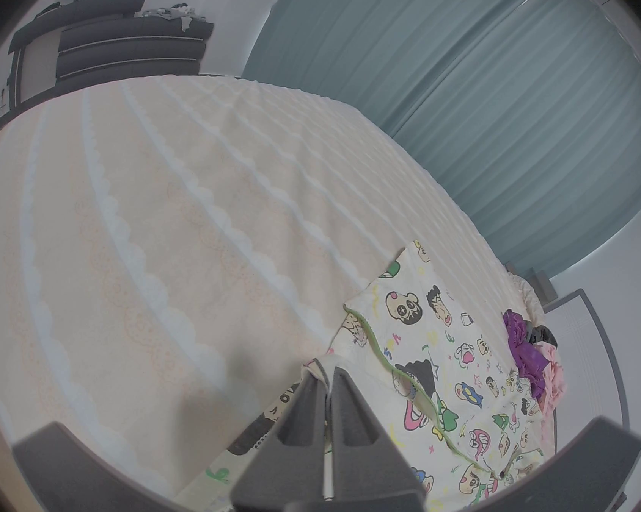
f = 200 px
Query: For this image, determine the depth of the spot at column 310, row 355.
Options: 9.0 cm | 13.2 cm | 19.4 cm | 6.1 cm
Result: 13.2 cm
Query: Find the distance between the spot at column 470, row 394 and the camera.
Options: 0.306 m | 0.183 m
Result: 0.183 m
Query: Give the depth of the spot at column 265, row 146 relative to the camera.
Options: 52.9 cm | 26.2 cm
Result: 26.2 cm
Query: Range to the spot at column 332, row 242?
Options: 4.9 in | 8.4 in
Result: 8.4 in
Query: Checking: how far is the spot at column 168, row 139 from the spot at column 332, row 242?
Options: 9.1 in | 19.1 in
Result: 9.1 in
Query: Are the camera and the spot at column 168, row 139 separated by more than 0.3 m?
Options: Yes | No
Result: No
